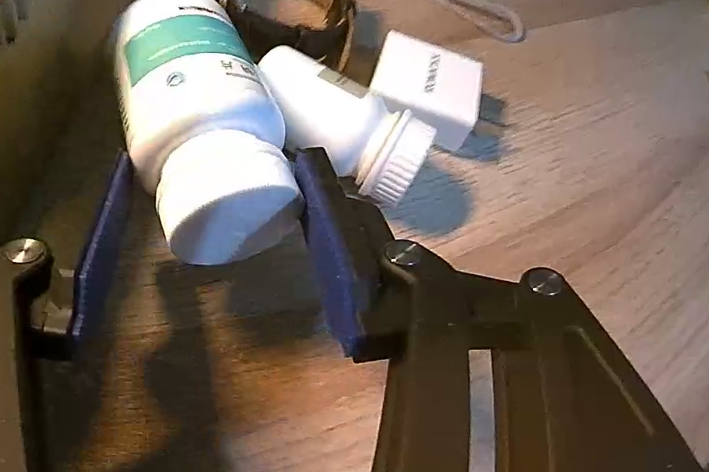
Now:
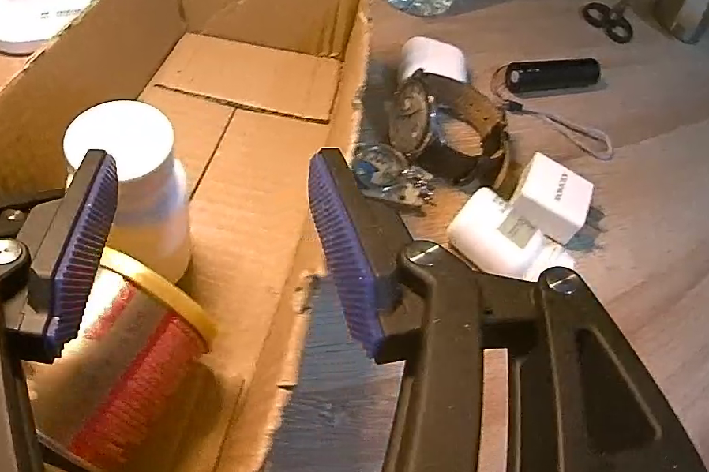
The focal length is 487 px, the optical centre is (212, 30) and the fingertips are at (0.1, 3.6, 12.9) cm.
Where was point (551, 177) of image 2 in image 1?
[415, 58]
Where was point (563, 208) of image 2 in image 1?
[438, 98]
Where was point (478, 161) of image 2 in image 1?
[301, 32]
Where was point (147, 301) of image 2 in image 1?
out of view
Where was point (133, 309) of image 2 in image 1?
out of view
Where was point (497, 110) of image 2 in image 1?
out of view
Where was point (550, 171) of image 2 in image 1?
[412, 51]
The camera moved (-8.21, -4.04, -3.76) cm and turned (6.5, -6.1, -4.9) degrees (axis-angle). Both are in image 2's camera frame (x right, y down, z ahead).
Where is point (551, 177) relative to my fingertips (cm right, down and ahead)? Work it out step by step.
In image 1: (415, 58)
Lens distortion: too large to triangulate
Depth ≈ 19.9 cm
Right of the camera ≈ 17.5 cm
Down from the camera ≈ 7.6 cm
From the fingertips = (right, down, depth) − fingertips = (17.5, 7.6, 19.9) − (0.1, 3.6, 12.9) = (17.4, 4.0, 7.0) cm
Between the fingers? no
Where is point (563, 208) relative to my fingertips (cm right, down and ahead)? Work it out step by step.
In image 1: (438, 98)
Lens distortion: too large to triangulate
Depth ≈ 18.3 cm
Right of the camera ≈ 17.4 cm
Down from the camera ≈ 8.8 cm
From the fingertips = (right, down, depth) − fingertips = (17.4, 8.8, 18.3) − (0.1, 3.6, 12.9) = (17.3, 5.2, 5.4) cm
Between the fingers? no
